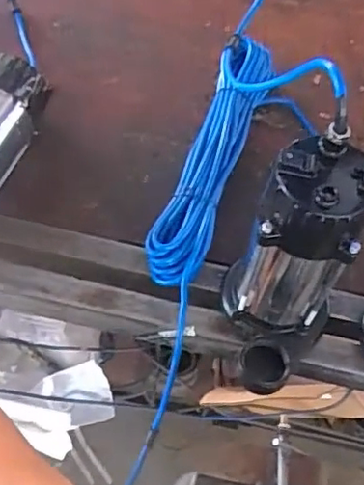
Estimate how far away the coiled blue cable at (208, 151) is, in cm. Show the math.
Edge pixels: (258, 45), (160, 287)
Physical span: about 32.4 cm
Span in pixels = sqrt((258 - 160)^2 + (287 - 45)^2) = 261 px
Focal length: about 600 px
Depth = focal length * physical span / span in pixels = 600 * 32.4 / 261 = 74.5 cm
